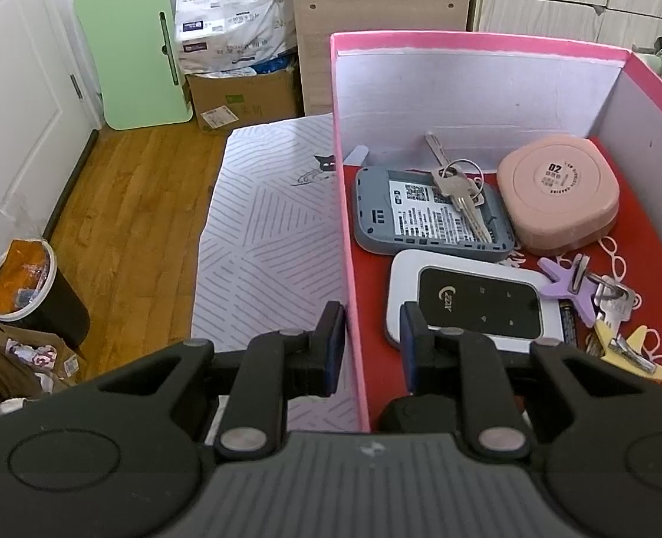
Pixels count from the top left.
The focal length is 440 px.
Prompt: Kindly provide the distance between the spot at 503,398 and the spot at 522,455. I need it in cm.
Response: about 1.4 cm

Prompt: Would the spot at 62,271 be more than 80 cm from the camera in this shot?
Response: yes

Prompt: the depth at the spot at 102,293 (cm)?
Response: about 111.4 cm

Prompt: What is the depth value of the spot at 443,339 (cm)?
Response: about 9.9 cm

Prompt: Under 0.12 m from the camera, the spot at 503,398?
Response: yes

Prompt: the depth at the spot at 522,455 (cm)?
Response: about 5.8 cm

